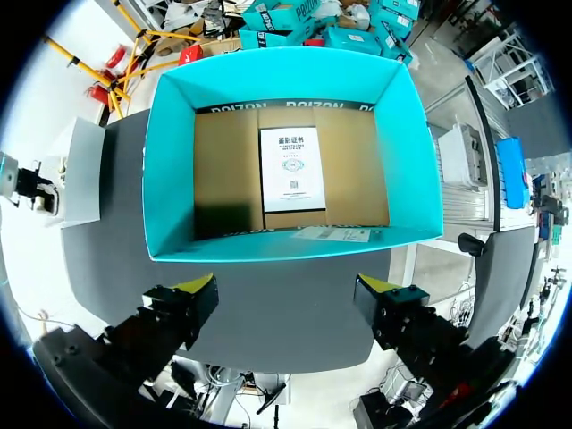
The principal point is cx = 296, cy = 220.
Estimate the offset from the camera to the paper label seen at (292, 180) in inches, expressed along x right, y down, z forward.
0.4, -2.3, 13.5
